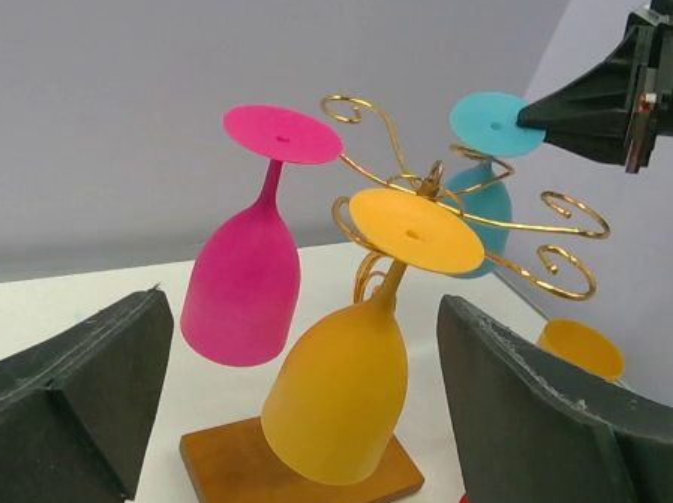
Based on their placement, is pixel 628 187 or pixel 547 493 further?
pixel 628 187

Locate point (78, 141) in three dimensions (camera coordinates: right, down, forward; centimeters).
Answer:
(-29.1, -12.5, 65.0)

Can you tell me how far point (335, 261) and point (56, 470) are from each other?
810 mm

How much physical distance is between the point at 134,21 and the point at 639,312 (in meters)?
0.795

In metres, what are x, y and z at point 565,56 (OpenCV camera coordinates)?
(0.368, -0.314, 0.940)

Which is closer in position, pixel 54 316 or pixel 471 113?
pixel 471 113

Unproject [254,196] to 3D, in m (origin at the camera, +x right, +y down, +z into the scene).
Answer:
(-0.118, -0.079, 0.838)

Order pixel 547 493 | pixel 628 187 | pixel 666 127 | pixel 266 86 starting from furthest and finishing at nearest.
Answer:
pixel 628 187 → pixel 266 86 → pixel 666 127 → pixel 547 493

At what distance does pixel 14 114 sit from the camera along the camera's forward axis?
59.4 cm

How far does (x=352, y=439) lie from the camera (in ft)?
1.128

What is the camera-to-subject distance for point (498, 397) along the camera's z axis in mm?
96

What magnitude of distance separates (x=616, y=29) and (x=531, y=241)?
362 mm

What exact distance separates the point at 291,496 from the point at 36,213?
17.17 inches

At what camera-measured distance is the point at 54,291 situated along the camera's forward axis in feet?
2.220

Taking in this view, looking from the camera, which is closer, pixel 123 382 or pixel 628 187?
pixel 123 382

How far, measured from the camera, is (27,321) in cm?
62.9

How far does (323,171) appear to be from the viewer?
34.54 inches

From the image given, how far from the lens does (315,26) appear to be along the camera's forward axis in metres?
0.716

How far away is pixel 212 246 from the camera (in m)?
0.395

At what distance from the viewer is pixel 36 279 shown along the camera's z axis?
68.6 centimetres

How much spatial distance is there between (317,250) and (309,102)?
9.20 inches

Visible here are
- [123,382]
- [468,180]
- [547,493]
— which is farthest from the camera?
[468,180]

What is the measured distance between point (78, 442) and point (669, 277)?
91.4 centimetres
